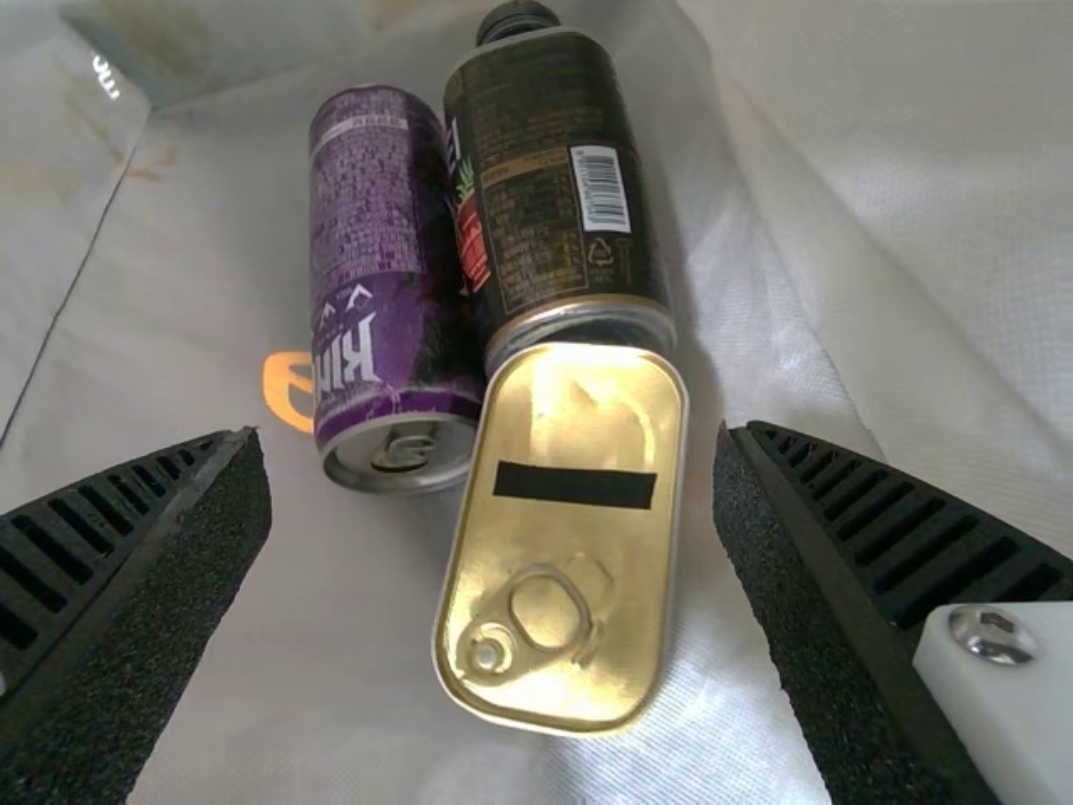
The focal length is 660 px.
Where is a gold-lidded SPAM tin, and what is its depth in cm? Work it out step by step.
Pixel: (557, 591)
Edges: (538, 728), (585, 345)
Size in pixels = sqrt((585 - 538)**2 + (728 - 345)**2) = 386 px
Physical size ~ 9.6 cm
Depth = focal length * physical size / size in pixels = 660 * 9.6 / 386 = 16.4 cm
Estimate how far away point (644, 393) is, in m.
0.175
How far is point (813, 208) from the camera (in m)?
0.251
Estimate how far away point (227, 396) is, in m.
0.261
